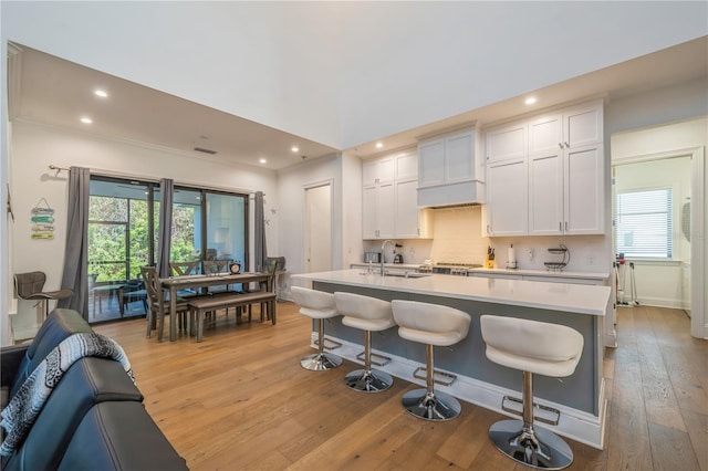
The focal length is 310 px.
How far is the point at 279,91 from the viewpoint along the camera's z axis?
4.52 meters

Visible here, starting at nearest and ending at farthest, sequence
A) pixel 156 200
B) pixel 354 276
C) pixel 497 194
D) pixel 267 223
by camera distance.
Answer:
pixel 354 276
pixel 497 194
pixel 156 200
pixel 267 223

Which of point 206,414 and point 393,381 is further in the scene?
point 393,381

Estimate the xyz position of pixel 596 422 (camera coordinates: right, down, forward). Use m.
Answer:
(1.52, 1.18, 1.92)

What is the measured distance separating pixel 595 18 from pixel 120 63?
4.73 m

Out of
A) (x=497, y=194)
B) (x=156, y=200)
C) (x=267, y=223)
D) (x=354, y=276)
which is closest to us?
(x=354, y=276)

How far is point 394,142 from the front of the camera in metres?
5.07

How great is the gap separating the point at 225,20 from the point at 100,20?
1374 millimetres

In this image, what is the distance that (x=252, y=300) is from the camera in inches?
179

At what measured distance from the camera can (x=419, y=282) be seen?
111 inches

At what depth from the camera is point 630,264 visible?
5836mm

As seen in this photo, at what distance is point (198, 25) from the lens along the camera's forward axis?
3635mm

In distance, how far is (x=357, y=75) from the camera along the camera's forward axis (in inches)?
207

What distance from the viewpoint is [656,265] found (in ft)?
18.3

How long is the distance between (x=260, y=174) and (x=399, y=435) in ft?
19.4

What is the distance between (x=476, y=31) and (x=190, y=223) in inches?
219

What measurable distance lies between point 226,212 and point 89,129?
2.50 metres

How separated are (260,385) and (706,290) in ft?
17.4

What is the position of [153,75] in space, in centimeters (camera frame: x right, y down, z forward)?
(-216, -172, 329)

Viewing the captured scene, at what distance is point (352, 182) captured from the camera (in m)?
5.77

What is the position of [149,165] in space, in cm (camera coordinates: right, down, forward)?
(-347, -120, 520)

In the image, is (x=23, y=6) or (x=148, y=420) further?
(x=23, y=6)

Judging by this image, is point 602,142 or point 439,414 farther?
point 602,142
